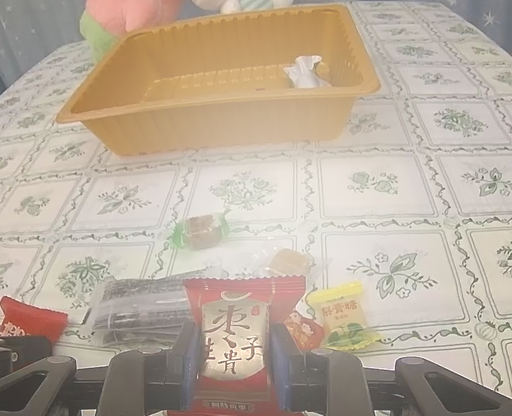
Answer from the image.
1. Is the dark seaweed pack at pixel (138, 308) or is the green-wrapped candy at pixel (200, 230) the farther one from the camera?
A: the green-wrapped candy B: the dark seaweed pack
A
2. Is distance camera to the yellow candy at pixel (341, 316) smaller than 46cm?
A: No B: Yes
B
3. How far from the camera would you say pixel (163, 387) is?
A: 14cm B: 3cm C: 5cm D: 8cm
D
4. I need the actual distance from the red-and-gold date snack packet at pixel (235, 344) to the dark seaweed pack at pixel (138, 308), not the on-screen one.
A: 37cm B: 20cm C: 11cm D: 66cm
C
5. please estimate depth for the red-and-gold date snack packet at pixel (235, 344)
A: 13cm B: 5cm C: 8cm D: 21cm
A
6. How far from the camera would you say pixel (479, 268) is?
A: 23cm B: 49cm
A
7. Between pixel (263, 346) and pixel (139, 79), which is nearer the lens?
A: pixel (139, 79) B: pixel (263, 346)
B
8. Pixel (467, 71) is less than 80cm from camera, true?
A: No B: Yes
B
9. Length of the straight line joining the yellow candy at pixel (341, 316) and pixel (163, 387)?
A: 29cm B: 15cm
B
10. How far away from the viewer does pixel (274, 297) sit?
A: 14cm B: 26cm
A
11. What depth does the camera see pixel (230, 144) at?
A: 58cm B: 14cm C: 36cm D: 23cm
C
